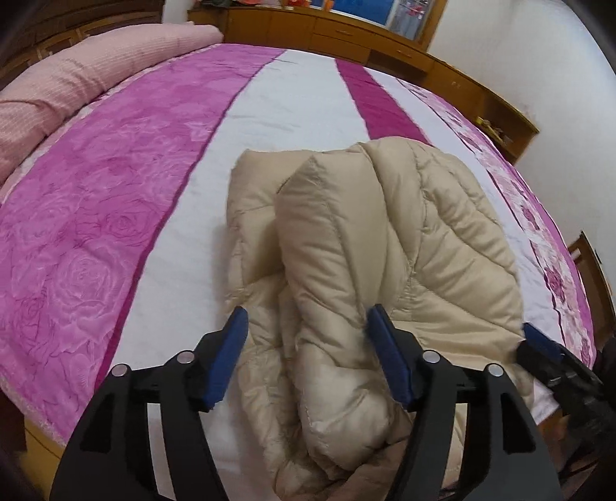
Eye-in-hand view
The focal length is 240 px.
The distance between the camera and point 302,190 comes out to 10.9 cm.
The distance between the lens and point 348,217 is 10.8 cm.
From where the picture was taken, point 343,73 is about 76.2 cm away.
